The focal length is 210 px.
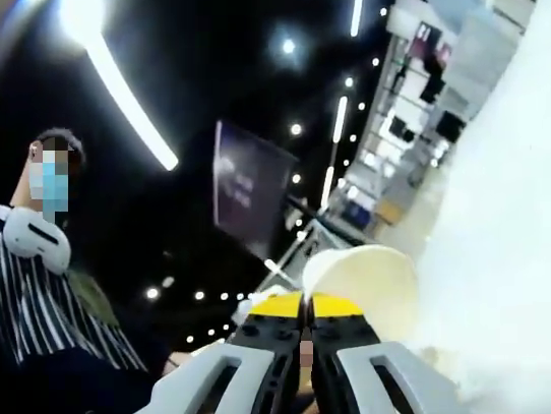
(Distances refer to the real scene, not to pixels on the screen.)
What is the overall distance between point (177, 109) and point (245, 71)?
0.929 m

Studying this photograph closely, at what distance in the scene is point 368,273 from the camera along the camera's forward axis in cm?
11.9

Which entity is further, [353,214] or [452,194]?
[353,214]

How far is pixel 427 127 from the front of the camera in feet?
12.782

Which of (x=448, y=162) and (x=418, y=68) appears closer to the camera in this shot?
(x=448, y=162)

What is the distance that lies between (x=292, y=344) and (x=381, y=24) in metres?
5.441

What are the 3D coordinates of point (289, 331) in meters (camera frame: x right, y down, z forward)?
(0.004, 0.050, 0.077)

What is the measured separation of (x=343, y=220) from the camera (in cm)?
614.0

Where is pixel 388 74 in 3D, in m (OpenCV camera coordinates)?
(2.890, -3.512, 4.345)

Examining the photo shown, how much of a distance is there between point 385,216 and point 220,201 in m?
4.936

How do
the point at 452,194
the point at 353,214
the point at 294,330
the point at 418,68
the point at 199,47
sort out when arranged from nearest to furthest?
the point at 294,330, the point at 452,194, the point at 199,47, the point at 418,68, the point at 353,214

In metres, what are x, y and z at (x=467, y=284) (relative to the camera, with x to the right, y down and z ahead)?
(0.373, 0.164, 0.283)

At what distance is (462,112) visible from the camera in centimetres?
130.8

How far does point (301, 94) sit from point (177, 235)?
2.911m

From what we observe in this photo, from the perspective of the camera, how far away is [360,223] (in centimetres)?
580.1

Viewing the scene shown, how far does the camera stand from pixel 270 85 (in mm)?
2625

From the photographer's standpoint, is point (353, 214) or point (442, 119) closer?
point (442, 119)

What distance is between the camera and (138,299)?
2924mm

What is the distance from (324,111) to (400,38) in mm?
2959

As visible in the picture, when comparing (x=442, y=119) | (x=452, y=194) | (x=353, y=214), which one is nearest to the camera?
(x=452, y=194)

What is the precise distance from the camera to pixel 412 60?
3.707 meters

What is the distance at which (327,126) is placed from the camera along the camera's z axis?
430.6cm

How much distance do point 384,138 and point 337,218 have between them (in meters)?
2.713
